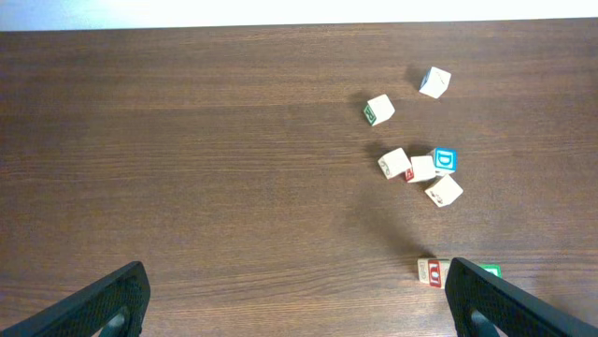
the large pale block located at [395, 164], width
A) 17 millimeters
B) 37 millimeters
B
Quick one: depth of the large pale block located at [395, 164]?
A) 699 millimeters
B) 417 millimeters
B
